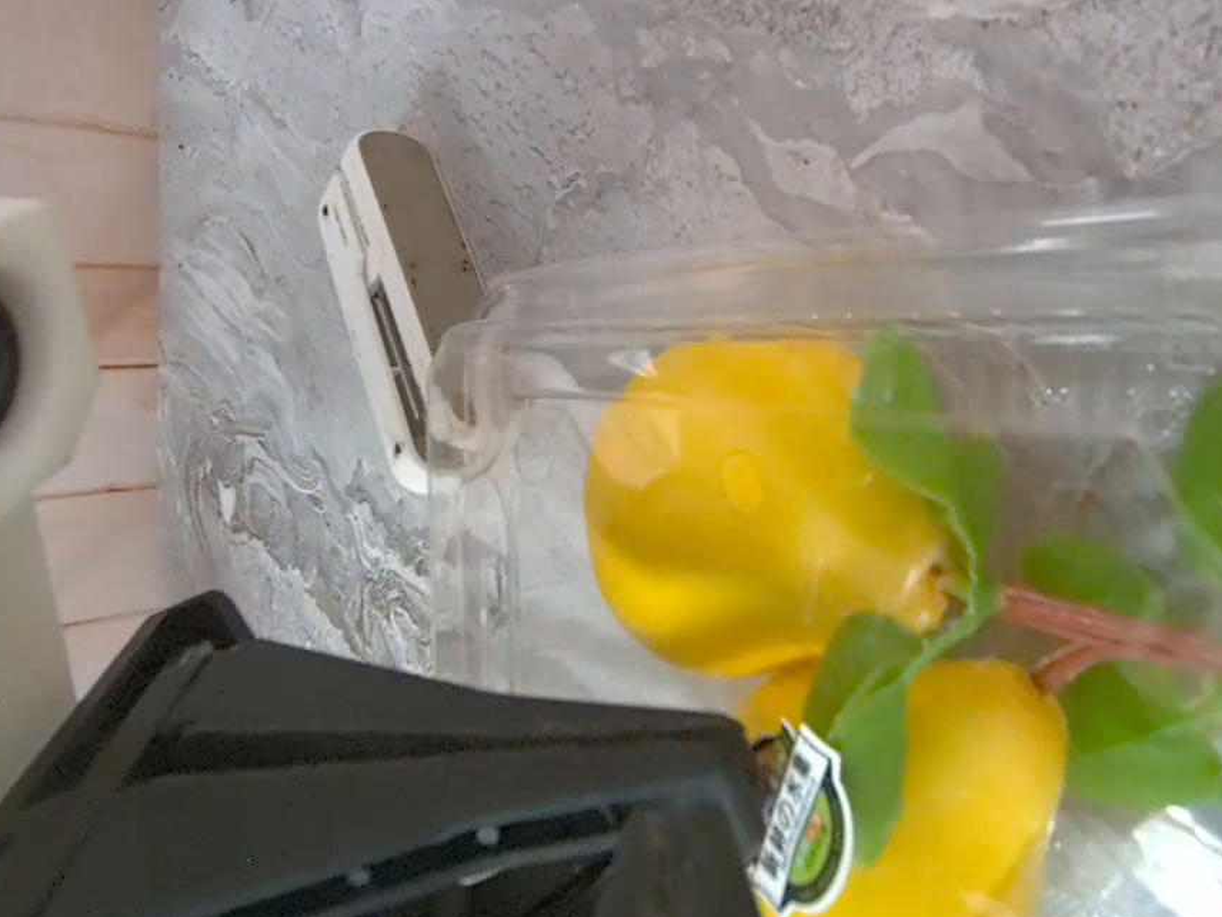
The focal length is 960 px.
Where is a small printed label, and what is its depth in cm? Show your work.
Pixel: (800, 816)
Edge pixels: (800, 914), (809, 725)
Size in pixels = √((809 − 800)² + (914 − 725)²) = 189 px
Actual size ≈ 2.3 cm
Distance = focal length × actual size / size in pixels = 960 × 2.3 / 189 = 11.7 cm
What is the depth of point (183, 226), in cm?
50.0
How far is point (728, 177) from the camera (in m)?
0.23
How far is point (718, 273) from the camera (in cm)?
22.9
